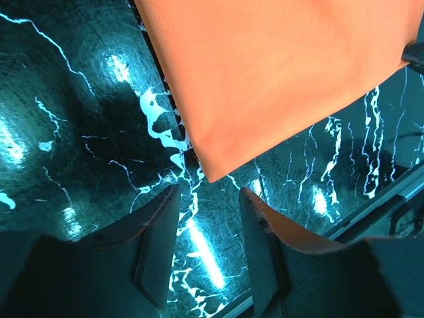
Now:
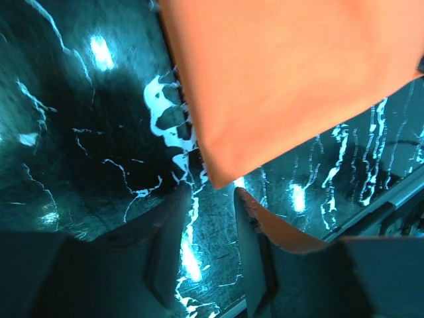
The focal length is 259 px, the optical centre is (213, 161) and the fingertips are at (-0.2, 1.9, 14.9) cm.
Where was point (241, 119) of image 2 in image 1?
[227, 118]
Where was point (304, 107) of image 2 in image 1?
[290, 105]
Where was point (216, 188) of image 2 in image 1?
[211, 183]
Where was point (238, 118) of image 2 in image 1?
[224, 117]
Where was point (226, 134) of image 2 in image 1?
[215, 132]
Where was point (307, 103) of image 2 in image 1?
[292, 100]
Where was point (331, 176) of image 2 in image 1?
[329, 169]
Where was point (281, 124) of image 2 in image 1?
[269, 122]
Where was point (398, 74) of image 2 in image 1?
[381, 66]
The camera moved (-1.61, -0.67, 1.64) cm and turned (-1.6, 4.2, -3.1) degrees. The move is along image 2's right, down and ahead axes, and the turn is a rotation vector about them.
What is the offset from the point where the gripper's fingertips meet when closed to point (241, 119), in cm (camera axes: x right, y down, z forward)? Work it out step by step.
Same point in image 1: (227, 118)
Lens distortion: small
Without the rotation = (227, 118) rotated by (1.6, -4.2, 3.1) degrees = (211, 111)
Shift in x = 211 − 241 = -30 px
Pixels from centre = 211 − 213 = -2 px
Depth = (focal length × move right − pixels from centre × move ahead) / shift = (259 × (-1.61) − (-2) × 1.64) / (-30) = (-416.99 − (-3.28)) / (-30) = -413.71 / (-30) = 13.8 cm
Right of the camera = (x − centre x) × depth / focal length = (241 − 213) × 13.8 / 259 = 1.5 cm
Down from the camera = (y − centre y) × depth / focal length = (119 − 161) × 13.8 / 259 = -2.2 cm
Offset = (right, down, depth) − fingertips = (1.5, -2.2, 13.8) − (-0.2, 1.9, 14.9) = (1.7, -4.1, -1.1) cm
Between the fingers? no
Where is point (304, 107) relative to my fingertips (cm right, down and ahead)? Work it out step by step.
Same point in image 1: (290, 105)
Lens distortion: small
Without the rotation = (290, 105) rotated by (1.6, -4.2, 3.1) degrees = (273, 102)
Shift in x = 273 − 304 = -31 px
Pixels from centre = 273 − 213 = 60 px
Depth = (focal length × move right − pixels from centre × move ahead) / shift = (259 × (-1.61) − 60 × 1.64) / (-31) = (-416.99 − 98.4) / (-31) = -515.39 / (-31) = 16.6 cm
Right of the camera = (x − centre x) × depth / focal length = (304 − 213) × 16.6 / 259 = 5.8 cm
Down from the camera = (y − centre y) × depth / focal length = (107 − 161) × 16.6 / 259 = -3.5 cm
Offset = (right, down, depth) − fingertips = (5.8, -3.5, 16.6) − (-0.2, 1.9, 14.9) = (6.0, -5.4, 1.7) cm
Between the fingers? no
